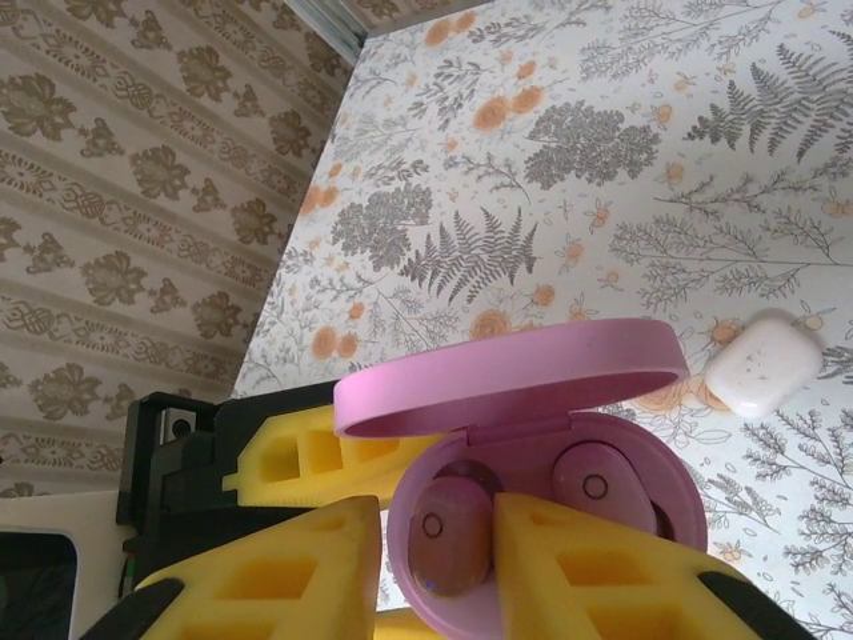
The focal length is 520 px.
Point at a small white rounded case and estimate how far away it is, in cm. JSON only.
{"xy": [763, 363], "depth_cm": 30.5}
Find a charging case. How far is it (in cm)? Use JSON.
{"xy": [520, 376], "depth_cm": 7.3}
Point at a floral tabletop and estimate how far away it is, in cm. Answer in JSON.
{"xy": [587, 160], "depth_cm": 45.0}
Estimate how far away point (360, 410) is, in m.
0.081
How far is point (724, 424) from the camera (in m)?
0.327
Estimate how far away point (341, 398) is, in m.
0.085
